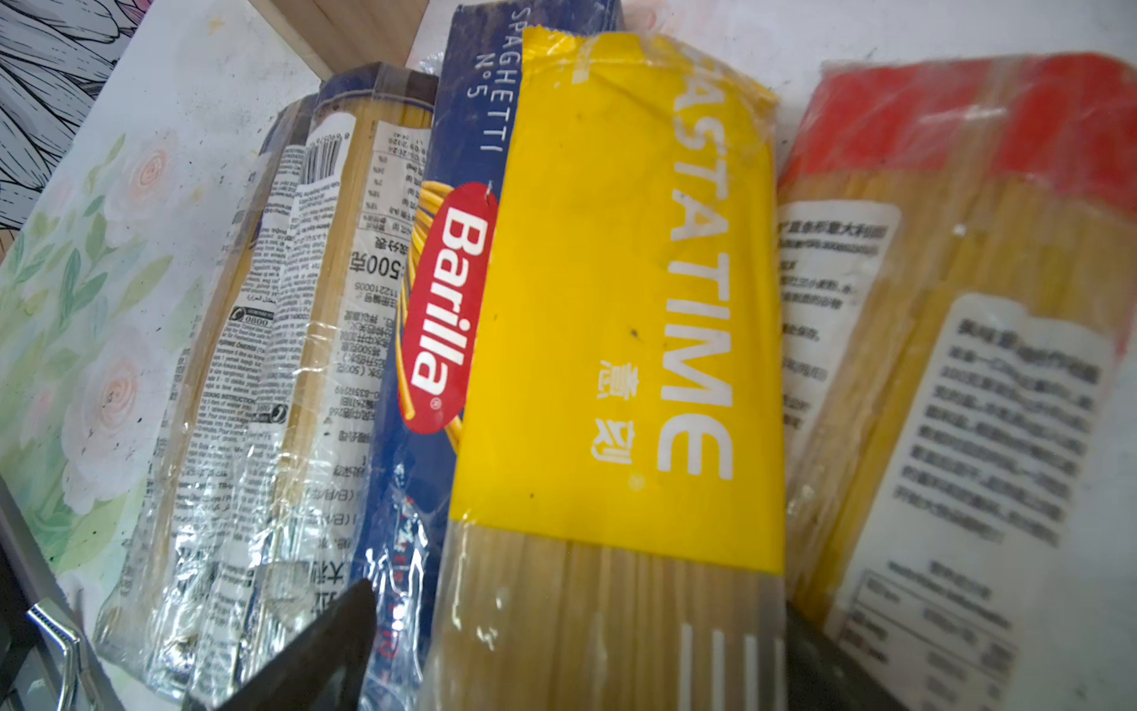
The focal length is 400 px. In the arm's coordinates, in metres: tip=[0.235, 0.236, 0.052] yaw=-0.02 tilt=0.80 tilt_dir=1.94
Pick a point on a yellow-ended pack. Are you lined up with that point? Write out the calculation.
Yellow-ended pack: at (610, 591)
Spot straight below the gripper: (553, 604)
Offset right in the picture ≈ 0.016 m
Offset up in the picture ≈ 0.005 m
Picture right, in the arm's axes = (cos(yaw), sin(yaw)) = (cos(-0.02), sin(-0.02)) = (1.000, -0.020)
Picture up, in the arm's axes = (-sin(yaw), cos(yaw)) = (0.020, 1.000)
Move = offset right × picture right + offset up × picture up = 0.016 × (1.000, -0.020) + 0.005 × (0.020, 1.000) = (0.016, 0.005) m
Goal = tip + move = (0.235, 0.236) + (0.016, 0.005) = (0.251, 0.241) m
Distance to move = √(0.016² + 0.005²) = 0.017 m
Lined up (within 0.02 m)? 0.017 < 0.02, so yes
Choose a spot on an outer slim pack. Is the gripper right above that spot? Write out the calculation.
Outer slim pack: at (416, 440)
Spot straight below the gripper: (553, 604)
Offset right in the picture ≈ -0.044 m
Offset up in the picture ≈ 0.038 m
Picture right, in the arm's axes = (cos(yaw), sin(yaw)) = (cos(-0.02), sin(-0.02)) = (1.000, -0.020)
Picture up, in the arm's axes = (-sin(yaw), cos(yaw)) = (0.020, 1.000)
Move = offset right × picture right + offset up × picture up = -0.044 × (1.000, -0.020) + 0.038 × (0.020, 1.000) = (-0.043, 0.039) m
Goal = tip + move = (0.235, 0.236) + (-0.043, 0.039) = (0.192, 0.275) m
Distance to move = √((-0.043)² + 0.039²) = 0.058 m
Lined up (within 0.02 m)? 0.058 ≥ 0.02, so no
